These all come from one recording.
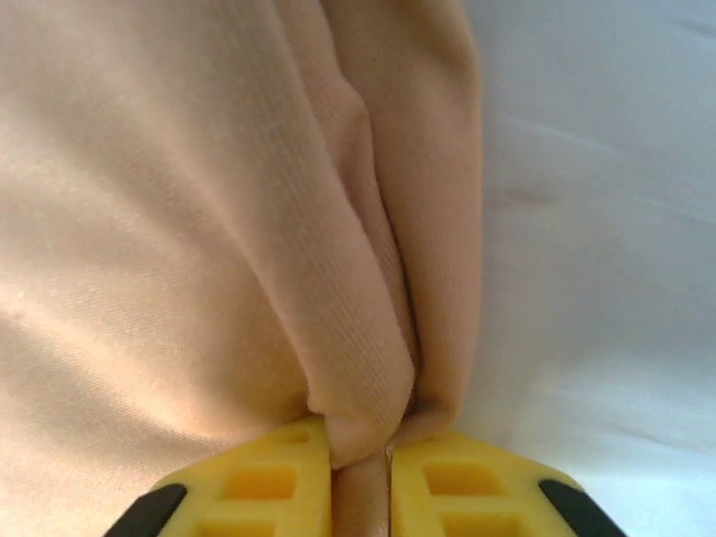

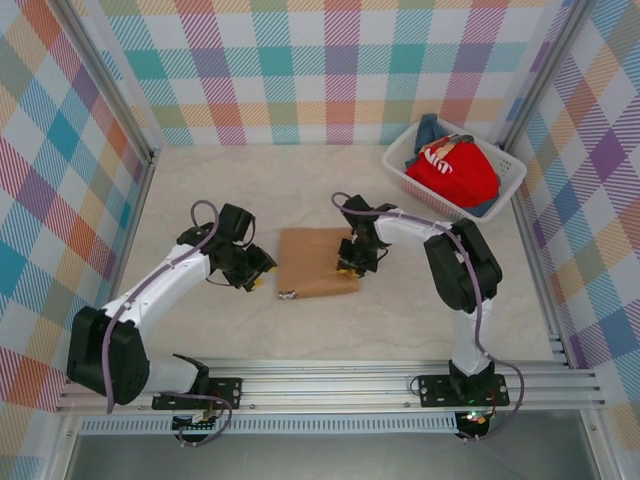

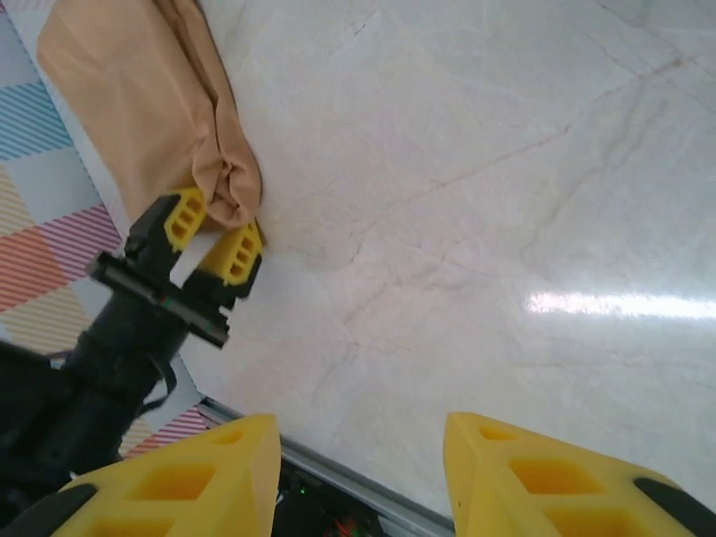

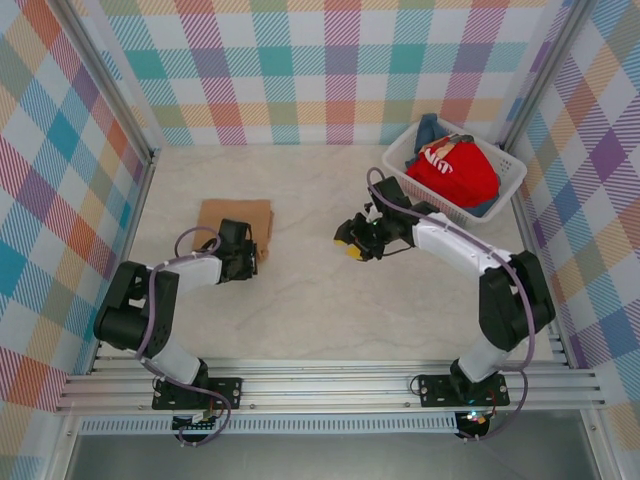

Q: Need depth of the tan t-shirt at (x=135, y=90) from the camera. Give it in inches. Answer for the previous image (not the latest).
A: 12.1 inches.
